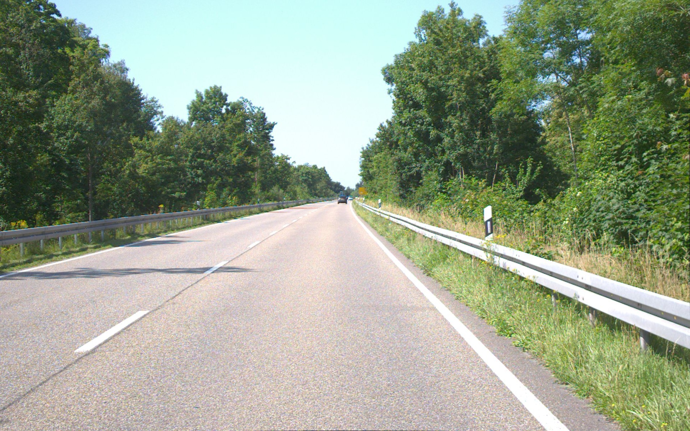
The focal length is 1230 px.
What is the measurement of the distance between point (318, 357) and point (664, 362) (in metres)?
3.44

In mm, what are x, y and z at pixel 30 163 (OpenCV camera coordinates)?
(-11130, -1687, 43886)

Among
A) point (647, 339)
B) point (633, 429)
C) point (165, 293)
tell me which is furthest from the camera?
point (165, 293)

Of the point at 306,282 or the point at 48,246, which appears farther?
the point at 48,246

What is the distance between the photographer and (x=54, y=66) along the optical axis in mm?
79040

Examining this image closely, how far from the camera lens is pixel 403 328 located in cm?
1404

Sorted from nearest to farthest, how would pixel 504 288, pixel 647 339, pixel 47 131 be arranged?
1. pixel 647 339
2. pixel 504 288
3. pixel 47 131

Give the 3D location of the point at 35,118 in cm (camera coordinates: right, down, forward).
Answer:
(-1076, -321, 4306)

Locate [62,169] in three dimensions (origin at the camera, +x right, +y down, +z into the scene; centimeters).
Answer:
(-1172, -174, 5146)

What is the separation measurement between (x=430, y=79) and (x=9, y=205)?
22635 mm

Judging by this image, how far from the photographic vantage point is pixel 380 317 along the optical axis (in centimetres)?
1530

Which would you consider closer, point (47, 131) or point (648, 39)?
point (648, 39)

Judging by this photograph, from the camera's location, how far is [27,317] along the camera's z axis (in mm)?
15411

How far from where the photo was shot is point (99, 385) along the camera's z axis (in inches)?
390

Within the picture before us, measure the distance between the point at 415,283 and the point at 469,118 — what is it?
3523cm

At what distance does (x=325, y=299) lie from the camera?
18.0 metres

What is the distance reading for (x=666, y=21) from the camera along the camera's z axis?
63.8 feet

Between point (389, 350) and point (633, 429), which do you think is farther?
point (389, 350)

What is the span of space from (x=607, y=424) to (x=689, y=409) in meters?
0.92

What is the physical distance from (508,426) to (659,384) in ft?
3.38

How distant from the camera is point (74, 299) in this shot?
710 inches

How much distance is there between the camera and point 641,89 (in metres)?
21.3

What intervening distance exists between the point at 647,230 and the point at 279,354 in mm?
8365
